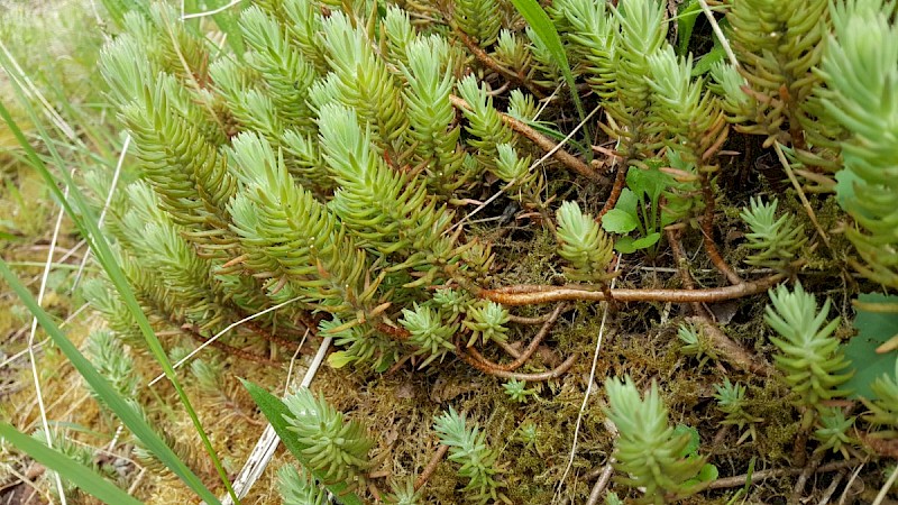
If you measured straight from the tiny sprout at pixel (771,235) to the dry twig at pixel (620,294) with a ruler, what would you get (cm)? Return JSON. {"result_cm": 5.6}
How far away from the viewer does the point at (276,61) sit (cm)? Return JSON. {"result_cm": 37.5}
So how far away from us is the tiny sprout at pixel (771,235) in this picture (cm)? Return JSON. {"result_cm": 30.3}
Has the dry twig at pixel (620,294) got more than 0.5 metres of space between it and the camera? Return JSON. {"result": false}
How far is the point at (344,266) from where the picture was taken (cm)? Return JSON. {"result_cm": 33.0}
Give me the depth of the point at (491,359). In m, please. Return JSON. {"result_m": 0.357}
